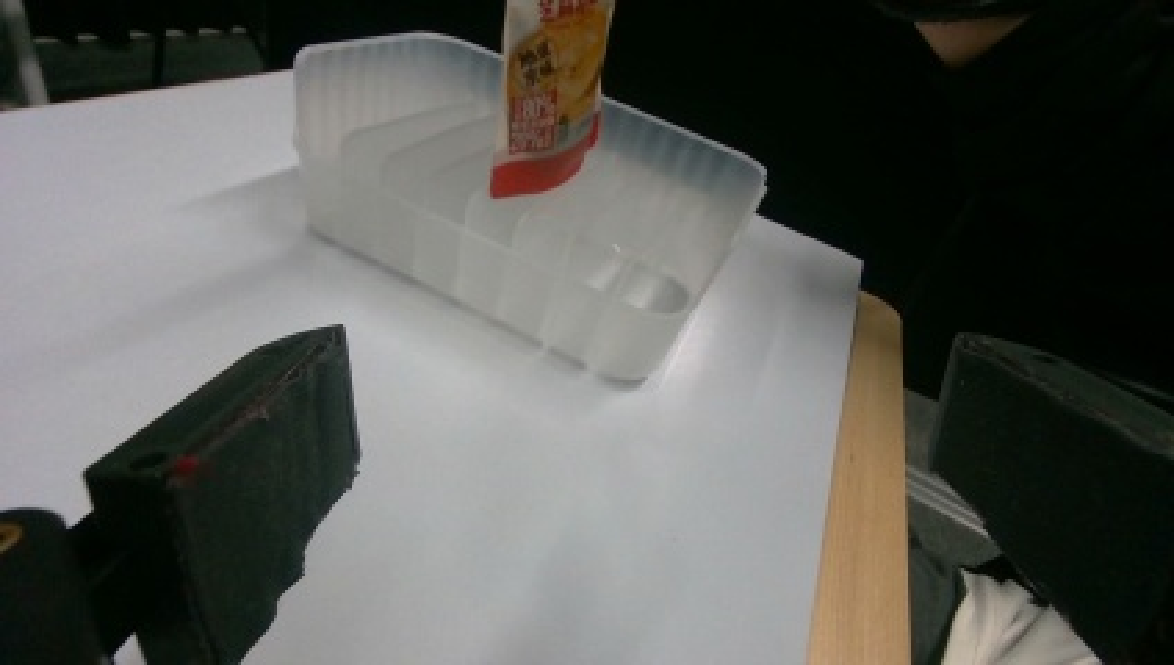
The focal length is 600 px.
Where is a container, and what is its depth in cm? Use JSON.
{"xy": [654, 195], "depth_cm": 38.1}
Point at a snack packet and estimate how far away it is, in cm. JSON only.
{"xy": [555, 29], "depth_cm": 25.8}
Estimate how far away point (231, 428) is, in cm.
6.1
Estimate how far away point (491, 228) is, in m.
0.29
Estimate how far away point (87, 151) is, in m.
0.34
